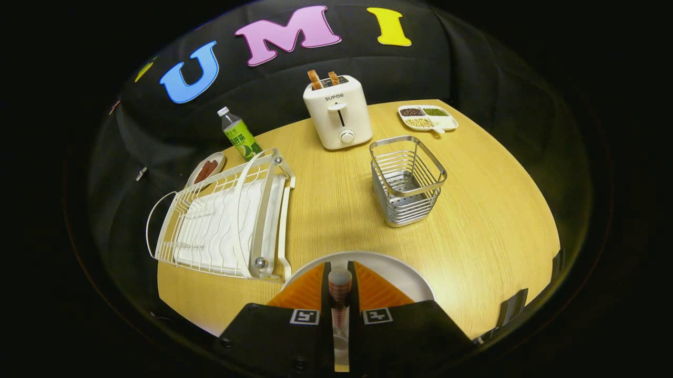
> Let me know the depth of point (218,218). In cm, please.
32.7 centimeters.
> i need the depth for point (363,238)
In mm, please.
242 millimeters.
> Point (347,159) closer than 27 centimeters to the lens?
Nope.
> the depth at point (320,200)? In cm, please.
30.5 centimeters.
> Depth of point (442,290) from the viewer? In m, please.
0.160 meters.
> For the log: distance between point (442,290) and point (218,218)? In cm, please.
45.6 centimeters.
